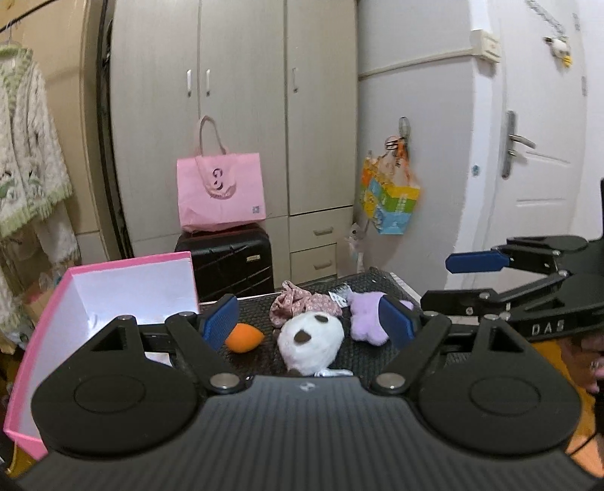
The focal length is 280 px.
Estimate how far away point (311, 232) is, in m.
1.34
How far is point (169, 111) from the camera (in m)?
0.89
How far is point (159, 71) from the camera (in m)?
0.81
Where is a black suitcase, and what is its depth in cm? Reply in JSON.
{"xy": [231, 261], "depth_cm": 96.2}
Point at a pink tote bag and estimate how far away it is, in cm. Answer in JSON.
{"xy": [221, 190], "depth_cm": 96.8}
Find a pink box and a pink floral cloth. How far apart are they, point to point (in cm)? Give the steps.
Pink box: pixel (151, 289), depth ≈ 36.9 cm
Pink floral cloth: pixel (294, 300), depth ≈ 38.5 cm
Difference in the image plane ≈ 21.3 cm
Depth difference = 38.5 - 36.9 = 1.6 cm
Total distance = √(difference in the image plane² + depth difference²) = √(21.3² + 1.6²) = 21.4 cm
